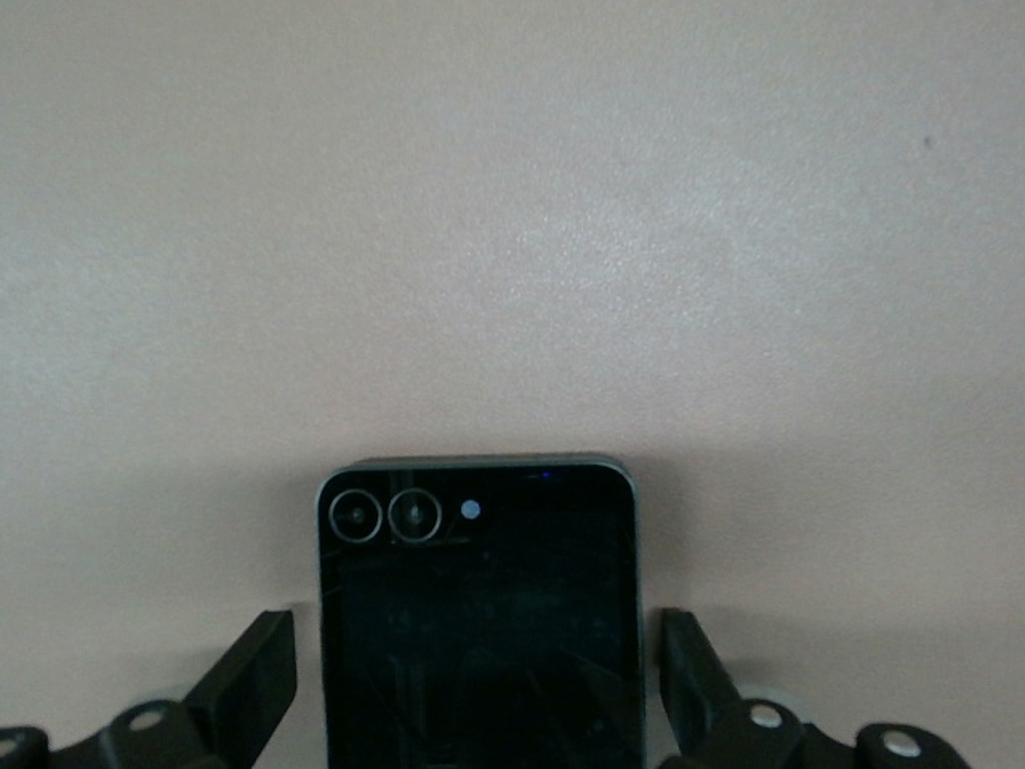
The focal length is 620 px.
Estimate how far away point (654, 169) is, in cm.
14.2
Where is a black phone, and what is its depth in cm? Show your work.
Location: (482, 604)
Opposite edges: (322, 617), (639, 611)
Size in pixels = sqrt((639 - 322)**2 + (617 - 611)**2) = 317 px
Real size ~ 6.9 cm
Depth = focal length * real size / size in pixels = 620 * 6.9 / 317 = 13.5 cm
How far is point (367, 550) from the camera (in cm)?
13.4
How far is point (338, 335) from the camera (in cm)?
14.8
